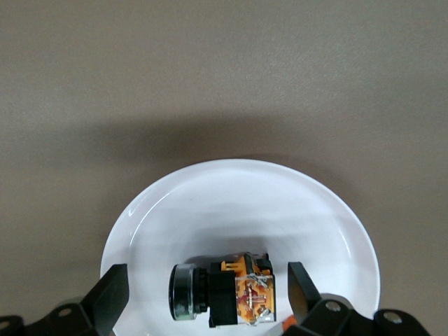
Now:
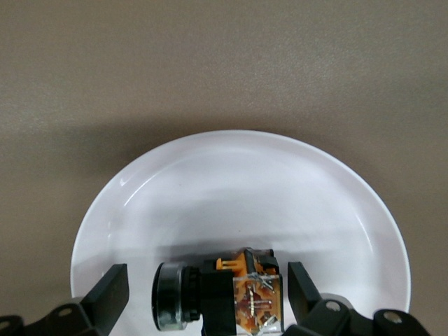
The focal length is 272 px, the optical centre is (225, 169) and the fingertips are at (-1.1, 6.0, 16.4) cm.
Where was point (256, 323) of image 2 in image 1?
[254, 314]
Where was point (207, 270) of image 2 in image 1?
[213, 271]
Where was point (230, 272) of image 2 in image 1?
[232, 273]
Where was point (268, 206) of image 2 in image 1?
[264, 217]
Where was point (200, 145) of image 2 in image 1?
[208, 168]
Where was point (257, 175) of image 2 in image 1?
[255, 192]
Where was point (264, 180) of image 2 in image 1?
[260, 196]
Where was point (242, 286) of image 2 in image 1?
[242, 284]
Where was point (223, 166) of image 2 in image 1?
[227, 186]
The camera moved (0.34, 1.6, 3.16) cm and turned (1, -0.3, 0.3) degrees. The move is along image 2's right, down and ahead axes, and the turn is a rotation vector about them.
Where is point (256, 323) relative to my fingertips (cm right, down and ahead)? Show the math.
Match in image 1: (254, 314)
Lens distortion: small
With the camera's turn undone = (254, 314) rotated by (-1, 0.3, -0.3) degrees = (257, 320)
Disparity in y = 320 - 323 = -3 px, too small to triangulate
Depth ≈ 14.5 cm
Right of the camera = (x - centre x) * depth / focal length = (256 - 225) * 14.5 / 272 = 1.7 cm
Down from the camera = (y - centre y) * depth / focal length = (323 - 169) * 14.5 / 272 = 8.2 cm
From the fingertips = (right, down, depth) - fingertips = (1.7, 8.2, 14.5) - (-1.1, 6.0, 16.4) = (2.8, 2.2, -1.9) cm
Between the fingers? no
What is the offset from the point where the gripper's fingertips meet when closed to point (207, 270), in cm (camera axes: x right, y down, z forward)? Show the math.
Match in image 1: (213, 271)
Lens distortion: small
With the camera's turn undone = (213, 271) rotated by (-1, 0.3, -0.3) degrees = (215, 276)
Disparity in x = 215 - 207 = 8 px, too small to triangulate
Depth ≈ 15.3 cm
Right of the camera = (x - centre x) * depth / focal length = (207 - 225) * 15.3 / 272 = -1.0 cm
Down from the camera = (y - centre y) * depth / focal length = (270 - 169) * 15.3 / 272 = 5.7 cm
From the fingertips = (right, down, depth) - fingertips = (-1.0, 5.7, 15.3) - (-1.1, 6.0, 16.4) = (0.1, -0.3, -1.1) cm
Between the fingers? yes
